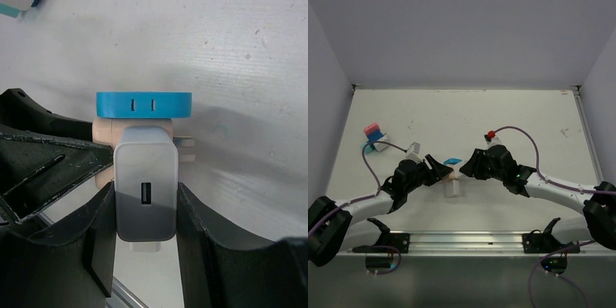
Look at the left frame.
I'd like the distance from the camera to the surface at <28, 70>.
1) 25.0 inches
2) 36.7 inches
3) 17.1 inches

3

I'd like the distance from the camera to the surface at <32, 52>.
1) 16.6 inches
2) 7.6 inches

1

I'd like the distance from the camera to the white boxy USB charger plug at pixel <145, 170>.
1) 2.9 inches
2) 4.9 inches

2

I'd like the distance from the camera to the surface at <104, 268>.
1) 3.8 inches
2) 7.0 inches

1

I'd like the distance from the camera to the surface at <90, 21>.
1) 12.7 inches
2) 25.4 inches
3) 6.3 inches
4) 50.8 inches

1

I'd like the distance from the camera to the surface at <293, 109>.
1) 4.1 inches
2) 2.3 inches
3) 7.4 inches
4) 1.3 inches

3

